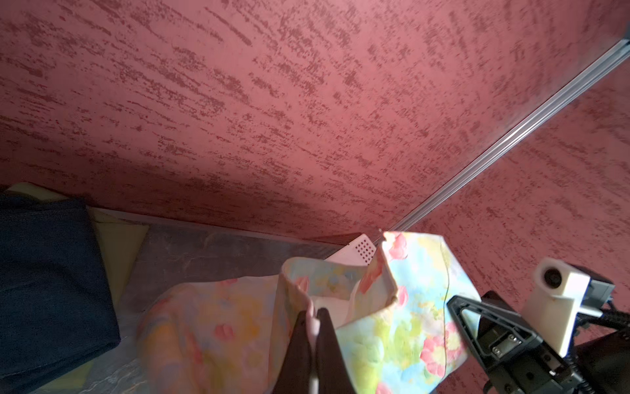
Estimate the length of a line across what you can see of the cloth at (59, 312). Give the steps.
Physical span: about 21.7 cm
Edge pixels: (59, 201), (59, 375)
Span in the image = 375 - 201 = 174 px
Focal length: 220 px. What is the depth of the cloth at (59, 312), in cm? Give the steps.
Distance = focal length * physical span / span in the image = 220 * 21.7 / 174 = 27.4 cm
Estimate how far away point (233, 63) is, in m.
0.325
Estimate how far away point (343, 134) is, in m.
0.485
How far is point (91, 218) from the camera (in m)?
0.371
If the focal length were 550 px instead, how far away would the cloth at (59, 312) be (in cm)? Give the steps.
Distance = focal length * physical span / span in the image = 550 * 21.7 / 174 = 68.6 cm
